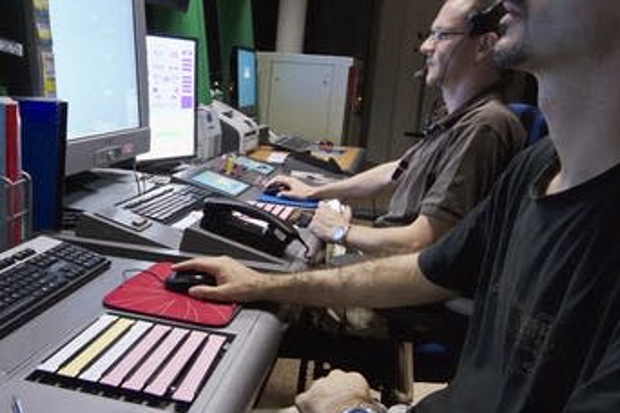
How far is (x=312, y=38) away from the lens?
7.01m

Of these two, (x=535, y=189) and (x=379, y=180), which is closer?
(x=535, y=189)

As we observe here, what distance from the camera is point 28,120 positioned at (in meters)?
1.12

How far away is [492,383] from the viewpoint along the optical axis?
0.92 metres

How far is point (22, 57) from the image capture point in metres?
1.26

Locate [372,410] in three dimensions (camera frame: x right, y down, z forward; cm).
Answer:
(8, 28, 84)

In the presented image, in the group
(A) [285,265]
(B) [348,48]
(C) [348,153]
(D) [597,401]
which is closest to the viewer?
(D) [597,401]

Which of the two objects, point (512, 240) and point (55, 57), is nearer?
point (512, 240)

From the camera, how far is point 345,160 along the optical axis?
3500mm

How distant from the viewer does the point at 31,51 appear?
1.24 metres

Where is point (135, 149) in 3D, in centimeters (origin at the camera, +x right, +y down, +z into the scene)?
(-53, -17, 172)

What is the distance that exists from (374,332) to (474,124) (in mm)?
703

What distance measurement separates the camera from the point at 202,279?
0.99 metres

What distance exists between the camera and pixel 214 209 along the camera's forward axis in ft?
4.10

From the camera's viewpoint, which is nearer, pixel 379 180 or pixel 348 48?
pixel 379 180

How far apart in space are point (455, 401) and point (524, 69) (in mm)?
526

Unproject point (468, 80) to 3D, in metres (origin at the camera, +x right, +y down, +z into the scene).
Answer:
(0.53, -0.44, 2.18)

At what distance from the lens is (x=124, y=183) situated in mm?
1657

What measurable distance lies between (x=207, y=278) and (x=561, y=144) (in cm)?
59

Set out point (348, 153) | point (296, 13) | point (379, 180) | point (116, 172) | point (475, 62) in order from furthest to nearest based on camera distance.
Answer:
1. point (296, 13)
2. point (348, 153)
3. point (379, 180)
4. point (475, 62)
5. point (116, 172)

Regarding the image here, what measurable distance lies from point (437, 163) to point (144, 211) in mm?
1014

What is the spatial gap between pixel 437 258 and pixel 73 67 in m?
0.96

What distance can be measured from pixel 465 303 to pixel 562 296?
78 centimetres
